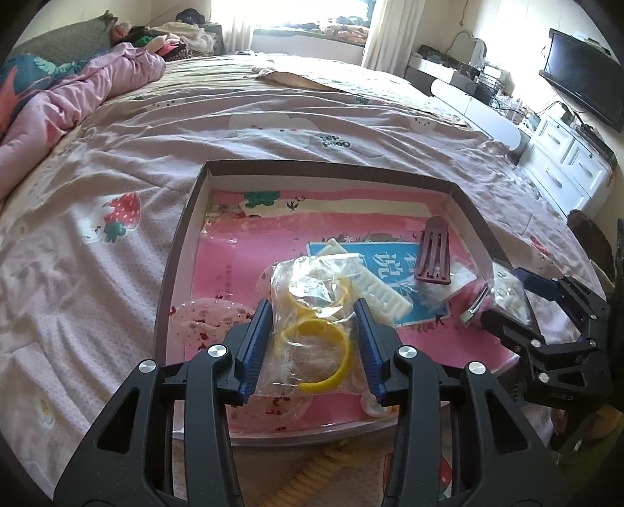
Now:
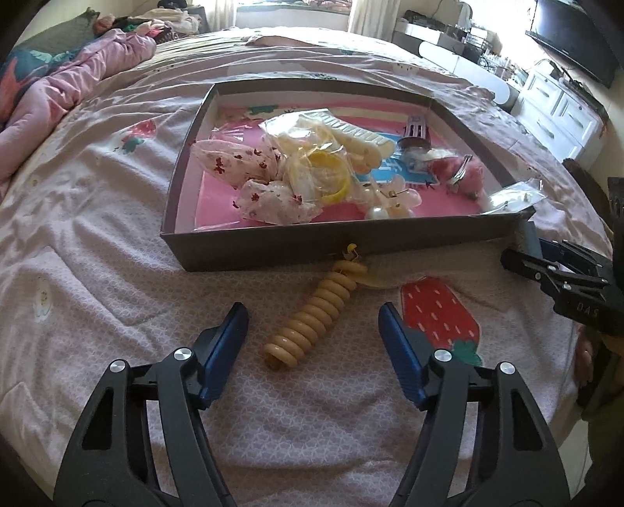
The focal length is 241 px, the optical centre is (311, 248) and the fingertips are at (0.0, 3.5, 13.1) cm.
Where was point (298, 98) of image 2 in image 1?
[305, 185]
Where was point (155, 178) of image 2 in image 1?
[136, 304]
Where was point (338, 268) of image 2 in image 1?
[327, 455]
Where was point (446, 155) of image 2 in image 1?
[465, 281]
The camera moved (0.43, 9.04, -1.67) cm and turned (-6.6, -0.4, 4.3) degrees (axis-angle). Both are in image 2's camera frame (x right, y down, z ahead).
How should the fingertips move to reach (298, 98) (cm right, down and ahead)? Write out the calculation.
Match in image 1: (305, 185)
Lens distortion: too large to triangulate
Depth ≈ 25.3 cm
Right of the camera ≈ -1.5 cm
Down from the camera ≈ -18.3 cm
From the fingertips = (right, down, depth) - fingertips = (-1.5, -18.3, 25.3) - (0.0, 3.5, 13.1) = (-1.5, -21.8, 12.2) cm
Is that point where the fingertips would close? no
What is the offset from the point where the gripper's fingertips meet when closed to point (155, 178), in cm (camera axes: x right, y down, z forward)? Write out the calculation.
Match in image 1: (136, 304)
Lens distortion: too large to triangulate
Depth ≈ 16.2 cm
Right of the camera ≈ -12.9 cm
Down from the camera ≈ -5.8 cm
From the fingertips = (right, down, depth) - fingertips = (-12.9, -5.8, 16.2) - (0.0, 3.5, 13.1) = (-12.9, -9.3, 3.1) cm
Is that point where the fingertips would close? no
